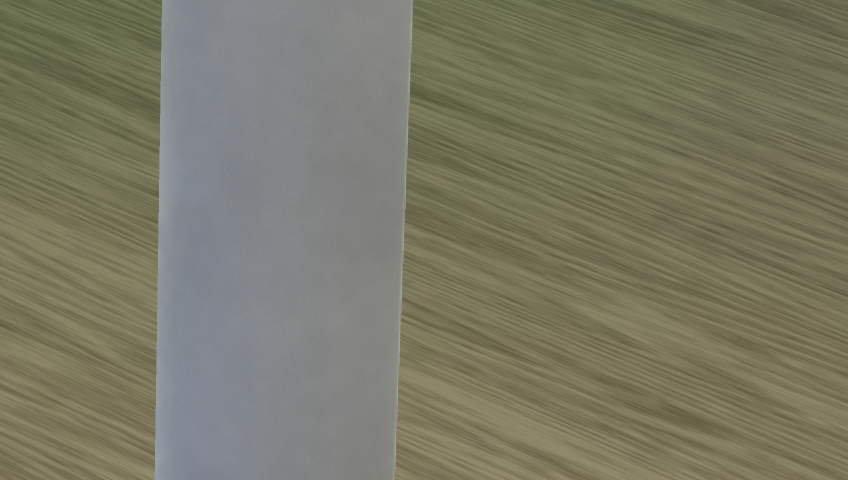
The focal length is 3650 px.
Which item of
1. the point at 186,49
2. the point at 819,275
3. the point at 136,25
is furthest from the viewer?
the point at 136,25

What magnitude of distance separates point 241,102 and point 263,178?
0.03m

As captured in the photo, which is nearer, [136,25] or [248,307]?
[248,307]

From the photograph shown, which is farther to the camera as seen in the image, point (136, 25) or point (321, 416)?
point (136, 25)

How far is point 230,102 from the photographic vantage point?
1.13 metres

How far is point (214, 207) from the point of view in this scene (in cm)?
114.5

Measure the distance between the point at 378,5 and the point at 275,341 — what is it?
0.11 m

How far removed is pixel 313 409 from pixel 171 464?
55 mm

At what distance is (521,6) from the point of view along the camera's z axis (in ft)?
13.52

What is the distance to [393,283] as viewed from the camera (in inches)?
46.21

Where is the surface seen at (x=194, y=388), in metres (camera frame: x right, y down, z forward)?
(-0.073, 0.048, 1.170)

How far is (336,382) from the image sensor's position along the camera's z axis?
45.83 inches

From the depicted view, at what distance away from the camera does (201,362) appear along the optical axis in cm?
116.5

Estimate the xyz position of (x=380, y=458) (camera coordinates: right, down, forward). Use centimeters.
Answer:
(-1.4, 7.1, 118.9)

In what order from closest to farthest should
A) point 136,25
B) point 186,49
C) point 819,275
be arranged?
1. point 186,49
2. point 819,275
3. point 136,25

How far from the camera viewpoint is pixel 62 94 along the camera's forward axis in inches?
153.36

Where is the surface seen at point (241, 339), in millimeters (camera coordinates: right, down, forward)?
(-58, 31, 1156)

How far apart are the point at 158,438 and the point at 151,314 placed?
227.0 cm

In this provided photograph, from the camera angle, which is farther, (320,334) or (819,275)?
(819,275)

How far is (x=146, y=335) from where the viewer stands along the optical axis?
3424 millimetres

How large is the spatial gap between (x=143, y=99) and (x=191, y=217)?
2.75 m

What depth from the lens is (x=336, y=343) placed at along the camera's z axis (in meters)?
1.16

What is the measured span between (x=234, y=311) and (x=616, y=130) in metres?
2.70
